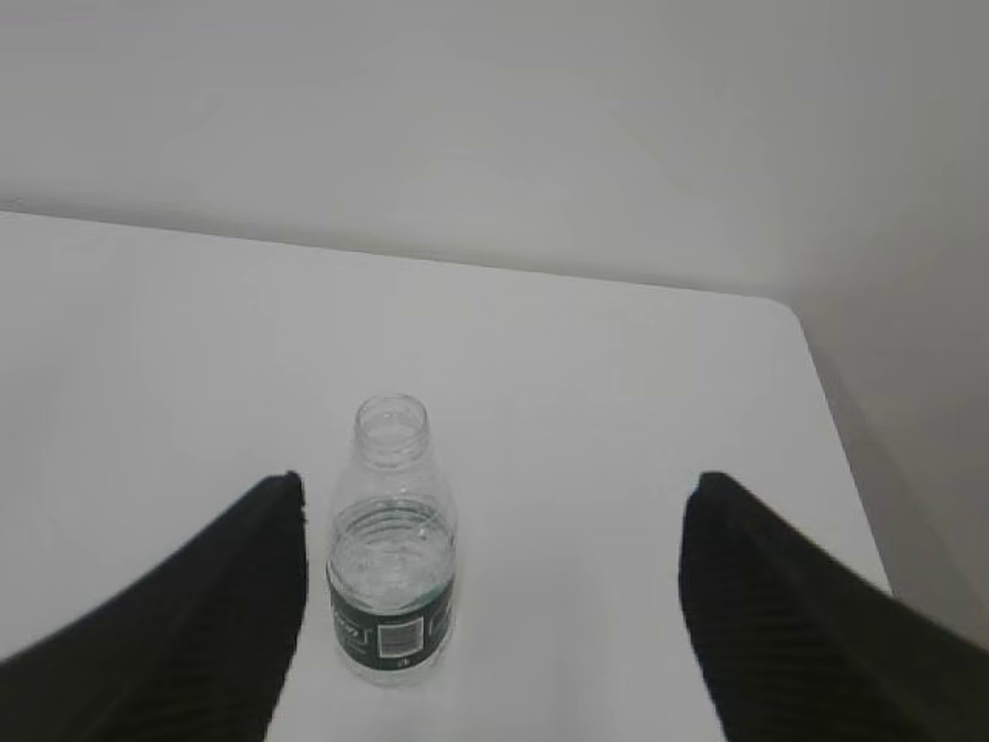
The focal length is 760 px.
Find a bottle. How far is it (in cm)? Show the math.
Position in the image: (390, 541)
Opposite edges: (331, 534), (455, 534)
Span in the image = 455 − 331 = 124 px
Physical span ≈ 5.4 cm
Distance = focal length × physical span ÷ span in the image = 760 × 5.4 ÷ 124 = 33.1 cm
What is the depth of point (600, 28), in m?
0.53
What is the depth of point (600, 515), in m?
0.48
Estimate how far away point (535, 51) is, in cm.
54.6
